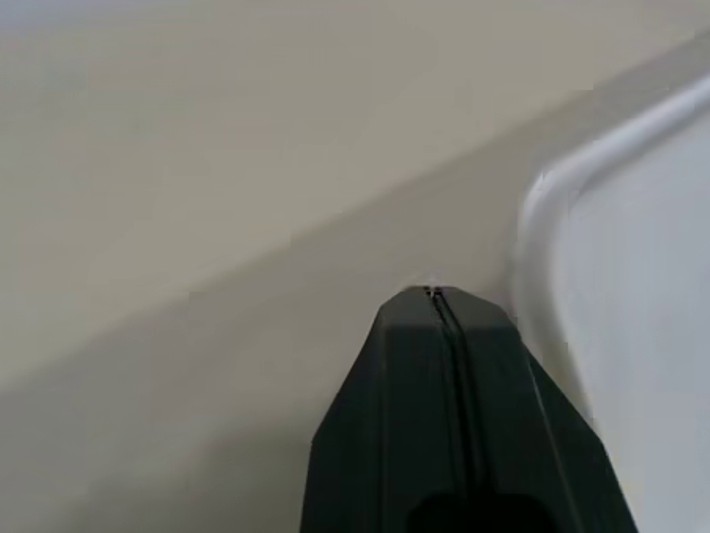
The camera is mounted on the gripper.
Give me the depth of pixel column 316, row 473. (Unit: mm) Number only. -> 65
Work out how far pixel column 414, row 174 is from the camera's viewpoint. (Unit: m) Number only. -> 0.26
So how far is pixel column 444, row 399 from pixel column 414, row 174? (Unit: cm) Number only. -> 20
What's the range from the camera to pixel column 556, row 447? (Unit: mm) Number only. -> 62
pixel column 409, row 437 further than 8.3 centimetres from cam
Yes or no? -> no
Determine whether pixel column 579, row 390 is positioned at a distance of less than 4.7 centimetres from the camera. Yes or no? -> no
